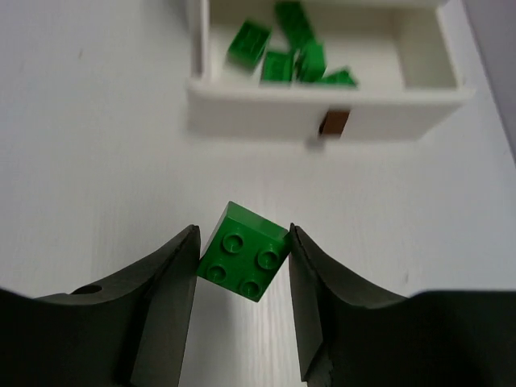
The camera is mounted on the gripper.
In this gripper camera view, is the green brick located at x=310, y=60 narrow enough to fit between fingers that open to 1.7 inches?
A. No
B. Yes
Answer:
B
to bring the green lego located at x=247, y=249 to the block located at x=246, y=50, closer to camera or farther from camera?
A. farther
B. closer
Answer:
A
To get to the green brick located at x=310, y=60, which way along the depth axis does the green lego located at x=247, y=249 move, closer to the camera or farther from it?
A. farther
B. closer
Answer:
A
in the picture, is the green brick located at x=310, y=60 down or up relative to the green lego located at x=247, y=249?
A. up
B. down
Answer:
A
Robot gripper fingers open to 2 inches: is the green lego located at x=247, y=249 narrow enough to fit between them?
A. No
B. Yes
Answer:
B
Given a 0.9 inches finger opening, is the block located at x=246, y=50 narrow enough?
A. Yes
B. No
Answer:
B
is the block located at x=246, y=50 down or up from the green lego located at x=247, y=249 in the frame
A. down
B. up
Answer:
B
